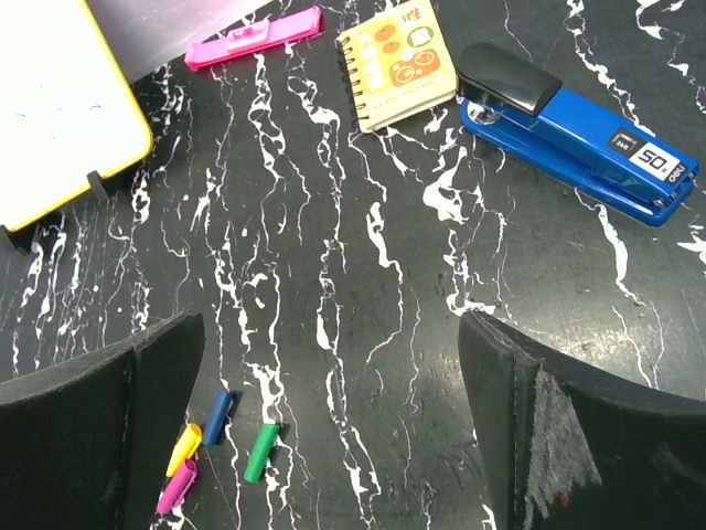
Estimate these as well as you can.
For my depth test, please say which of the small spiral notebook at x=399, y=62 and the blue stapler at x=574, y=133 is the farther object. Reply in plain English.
It would be the small spiral notebook.
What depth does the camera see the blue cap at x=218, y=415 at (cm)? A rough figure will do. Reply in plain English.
I'd say 33cm.
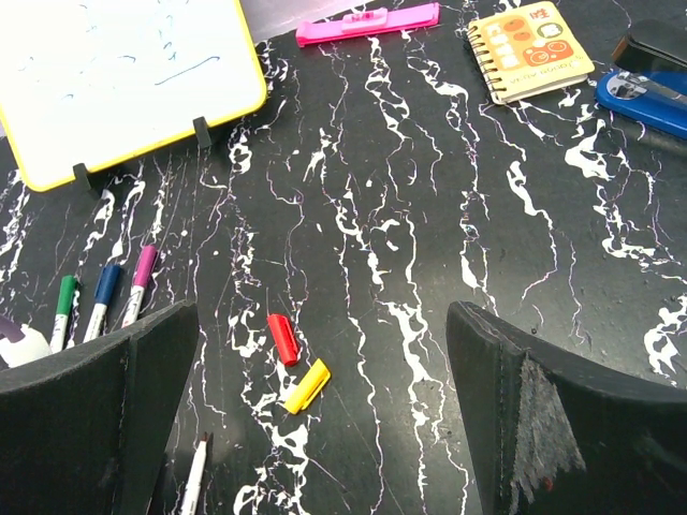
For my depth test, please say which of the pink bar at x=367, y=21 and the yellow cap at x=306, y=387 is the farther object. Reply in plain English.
It would be the pink bar.
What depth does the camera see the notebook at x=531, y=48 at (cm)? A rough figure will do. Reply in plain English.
I'd say 37cm.
